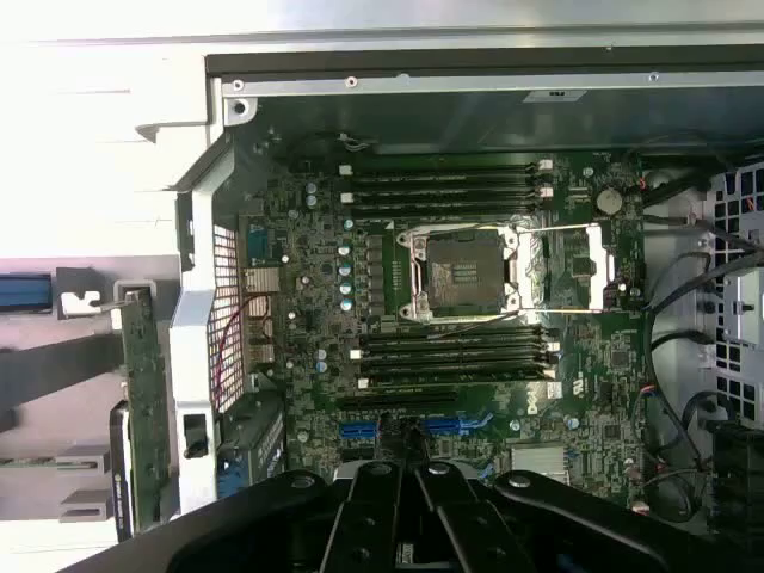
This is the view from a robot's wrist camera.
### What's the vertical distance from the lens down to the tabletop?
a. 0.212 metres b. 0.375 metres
b

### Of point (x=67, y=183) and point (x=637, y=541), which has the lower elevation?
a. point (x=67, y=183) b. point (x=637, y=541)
a

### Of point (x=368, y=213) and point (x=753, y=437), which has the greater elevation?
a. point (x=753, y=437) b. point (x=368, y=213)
a

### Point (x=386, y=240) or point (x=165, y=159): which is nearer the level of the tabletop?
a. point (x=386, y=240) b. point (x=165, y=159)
a

